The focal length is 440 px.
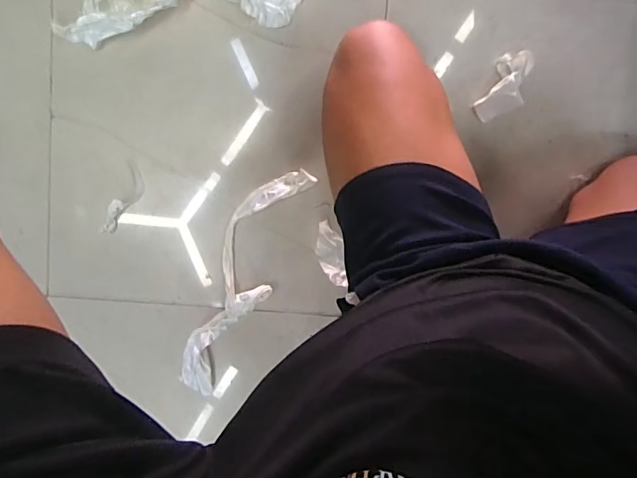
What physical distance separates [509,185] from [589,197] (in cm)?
13.4

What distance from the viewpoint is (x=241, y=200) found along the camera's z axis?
0.817 meters

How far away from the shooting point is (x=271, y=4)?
0.755 m

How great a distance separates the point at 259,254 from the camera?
81.9cm

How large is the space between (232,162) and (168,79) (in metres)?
0.192

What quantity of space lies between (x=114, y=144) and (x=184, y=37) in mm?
235

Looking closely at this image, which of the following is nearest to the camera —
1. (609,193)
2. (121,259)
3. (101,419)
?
(101,419)

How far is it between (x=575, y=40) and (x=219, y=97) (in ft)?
2.122

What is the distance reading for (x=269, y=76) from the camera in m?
0.790

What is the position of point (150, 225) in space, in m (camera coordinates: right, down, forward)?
(-0.315, -0.025, 0.803)

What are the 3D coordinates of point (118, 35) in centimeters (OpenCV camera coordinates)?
(-36.3, -36.8, 75.1)

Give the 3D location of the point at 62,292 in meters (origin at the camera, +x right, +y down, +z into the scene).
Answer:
(-0.491, 0.103, 0.817)

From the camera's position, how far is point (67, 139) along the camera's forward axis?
77.6 cm

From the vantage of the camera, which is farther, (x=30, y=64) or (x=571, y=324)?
(x=30, y=64)

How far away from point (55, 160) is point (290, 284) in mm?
495

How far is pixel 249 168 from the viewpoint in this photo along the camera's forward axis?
0.816 meters

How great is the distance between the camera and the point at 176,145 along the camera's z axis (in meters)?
0.797

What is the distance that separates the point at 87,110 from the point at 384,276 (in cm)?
62.7

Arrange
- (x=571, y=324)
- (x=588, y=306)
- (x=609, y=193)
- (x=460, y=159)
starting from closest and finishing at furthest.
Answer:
1. (x=571, y=324)
2. (x=588, y=306)
3. (x=460, y=159)
4. (x=609, y=193)

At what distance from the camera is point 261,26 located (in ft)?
2.504

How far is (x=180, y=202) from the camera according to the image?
2.664 feet

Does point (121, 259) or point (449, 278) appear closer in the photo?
point (449, 278)
